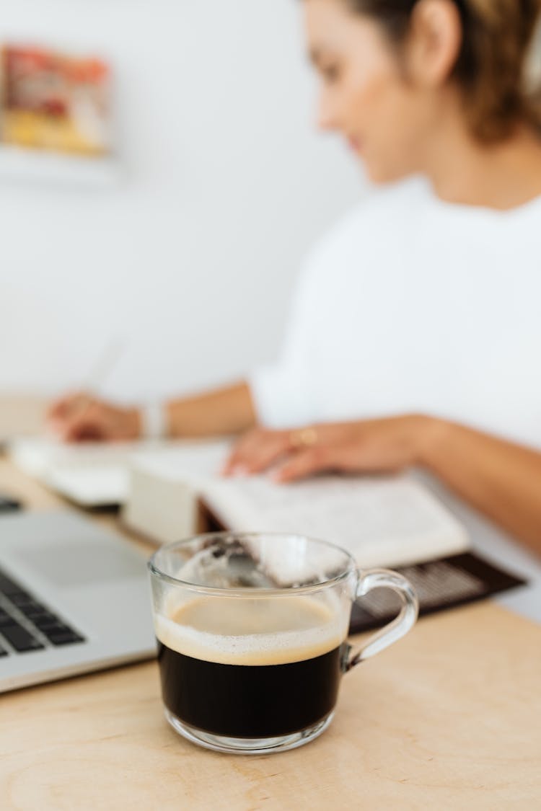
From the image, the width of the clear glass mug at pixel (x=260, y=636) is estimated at 11cm.
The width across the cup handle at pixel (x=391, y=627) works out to 3cm.
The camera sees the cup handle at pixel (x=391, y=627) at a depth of 55cm.
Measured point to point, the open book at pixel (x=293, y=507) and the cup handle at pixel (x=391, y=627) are 19cm apart.
